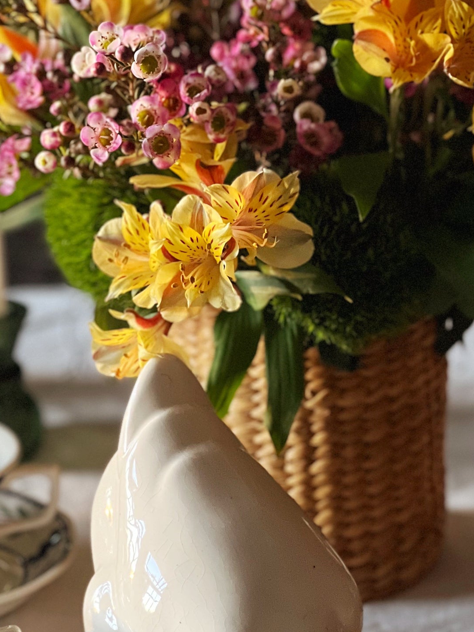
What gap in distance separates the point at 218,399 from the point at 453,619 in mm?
203

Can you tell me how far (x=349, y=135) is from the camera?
0.68 meters

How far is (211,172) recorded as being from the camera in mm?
572

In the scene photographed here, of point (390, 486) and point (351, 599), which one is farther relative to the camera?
point (390, 486)

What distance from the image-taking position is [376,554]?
72 centimetres

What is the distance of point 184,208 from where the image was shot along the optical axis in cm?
54

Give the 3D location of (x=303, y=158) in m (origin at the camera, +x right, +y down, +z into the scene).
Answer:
(0.03, -0.08, 0.63)

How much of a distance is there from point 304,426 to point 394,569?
4.5 inches

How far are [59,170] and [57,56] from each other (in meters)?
0.06

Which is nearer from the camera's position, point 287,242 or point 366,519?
point 287,242

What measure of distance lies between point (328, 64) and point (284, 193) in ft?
0.55

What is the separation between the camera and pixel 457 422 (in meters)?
1.00

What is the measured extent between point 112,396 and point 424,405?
403 mm

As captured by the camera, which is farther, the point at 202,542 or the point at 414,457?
the point at 414,457

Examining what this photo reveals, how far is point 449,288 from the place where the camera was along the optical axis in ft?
2.17

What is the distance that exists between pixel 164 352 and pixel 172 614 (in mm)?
128

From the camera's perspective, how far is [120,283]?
1.84 feet

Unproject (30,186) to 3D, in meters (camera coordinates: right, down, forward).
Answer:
(-0.12, -0.07, 0.71)

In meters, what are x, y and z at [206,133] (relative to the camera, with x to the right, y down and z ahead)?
(-0.01, -0.08, 0.58)

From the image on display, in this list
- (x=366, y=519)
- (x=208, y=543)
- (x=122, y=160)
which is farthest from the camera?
(x=366, y=519)

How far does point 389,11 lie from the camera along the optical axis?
0.57 metres

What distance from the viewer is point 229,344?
2.11 feet

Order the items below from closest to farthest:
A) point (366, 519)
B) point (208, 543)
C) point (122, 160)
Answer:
point (208, 543) < point (122, 160) < point (366, 519)
